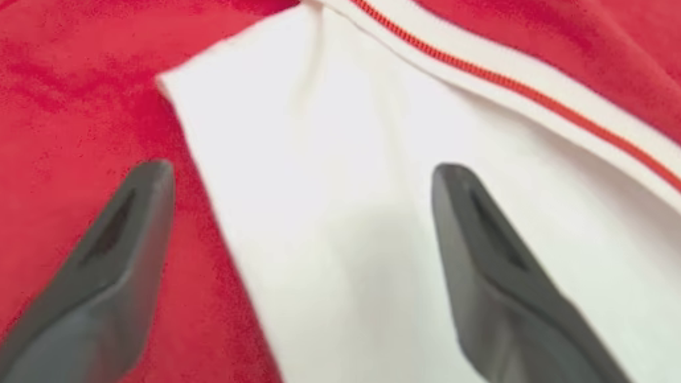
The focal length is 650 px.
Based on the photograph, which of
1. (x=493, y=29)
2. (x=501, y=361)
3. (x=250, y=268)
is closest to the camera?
(x=501, y=361)

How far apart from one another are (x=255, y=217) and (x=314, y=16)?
0.169 feet

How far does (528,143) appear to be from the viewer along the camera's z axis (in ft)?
0.497

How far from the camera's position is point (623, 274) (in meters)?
0.145

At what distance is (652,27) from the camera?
0.176 m

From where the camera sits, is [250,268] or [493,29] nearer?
[250,268]

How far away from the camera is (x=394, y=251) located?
0.427ft

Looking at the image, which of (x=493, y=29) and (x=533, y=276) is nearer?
(x=533, y=276)

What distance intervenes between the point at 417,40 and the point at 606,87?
0.046 m

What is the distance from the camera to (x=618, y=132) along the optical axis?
152mm

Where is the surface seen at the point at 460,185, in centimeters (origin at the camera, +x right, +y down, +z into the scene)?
(1.8, -0.1, 9.8)

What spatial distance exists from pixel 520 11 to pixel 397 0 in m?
0.030

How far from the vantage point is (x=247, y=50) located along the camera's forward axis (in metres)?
0.137

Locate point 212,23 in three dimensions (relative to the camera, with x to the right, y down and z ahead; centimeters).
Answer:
(-2.9, -3.9, 14.3)

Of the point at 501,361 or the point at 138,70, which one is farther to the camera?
the point at 138,70

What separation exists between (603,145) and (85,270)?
116mm

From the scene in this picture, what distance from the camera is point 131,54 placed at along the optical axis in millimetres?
132

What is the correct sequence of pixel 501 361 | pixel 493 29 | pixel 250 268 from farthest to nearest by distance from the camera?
pixel 493 29 → pixel 250 268 → pixel 501 361

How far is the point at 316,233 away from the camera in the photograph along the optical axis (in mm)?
128

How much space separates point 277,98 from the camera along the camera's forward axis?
134 mm

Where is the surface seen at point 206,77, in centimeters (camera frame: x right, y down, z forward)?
(-2.8, -2.4, 13.1)
